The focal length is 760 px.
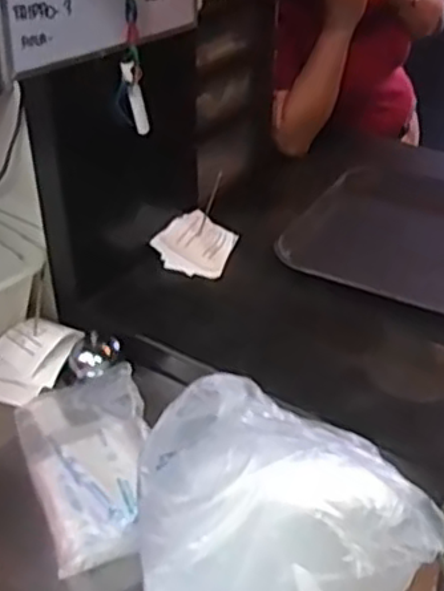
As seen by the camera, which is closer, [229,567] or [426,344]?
[229,567]

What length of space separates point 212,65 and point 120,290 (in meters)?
0.352

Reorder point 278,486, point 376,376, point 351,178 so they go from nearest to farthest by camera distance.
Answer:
point 278,486, point 376,376, point 351,178

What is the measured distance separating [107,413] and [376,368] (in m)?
0.318

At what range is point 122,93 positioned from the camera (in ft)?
2.961

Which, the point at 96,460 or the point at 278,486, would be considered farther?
the point at 96,460

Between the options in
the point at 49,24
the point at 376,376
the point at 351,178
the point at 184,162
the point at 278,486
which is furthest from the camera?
the point at 351,178

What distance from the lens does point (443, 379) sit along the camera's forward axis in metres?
0.897

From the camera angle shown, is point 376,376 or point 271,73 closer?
point 376,376

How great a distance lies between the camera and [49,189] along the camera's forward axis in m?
0.930

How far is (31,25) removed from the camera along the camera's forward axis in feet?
2.557

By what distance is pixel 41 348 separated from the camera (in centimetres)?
95.5

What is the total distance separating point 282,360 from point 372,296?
0.503 ft

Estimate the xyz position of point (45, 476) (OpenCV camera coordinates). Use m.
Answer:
(-0.175, 0.179, 0.810)

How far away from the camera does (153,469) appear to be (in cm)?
50.7

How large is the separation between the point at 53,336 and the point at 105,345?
6.6cm

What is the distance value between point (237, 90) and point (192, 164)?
15.0 cm

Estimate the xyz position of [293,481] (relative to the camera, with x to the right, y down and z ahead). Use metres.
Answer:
(0.039, 0.100, 0.428)

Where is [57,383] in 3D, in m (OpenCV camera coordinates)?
(-0.190, 0.100, 0.928)

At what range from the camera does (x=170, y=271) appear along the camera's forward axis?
107.4 cm

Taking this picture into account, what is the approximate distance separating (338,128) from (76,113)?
2.060 feet

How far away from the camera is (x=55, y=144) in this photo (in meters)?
0.895

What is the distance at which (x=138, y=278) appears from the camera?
3.512ft
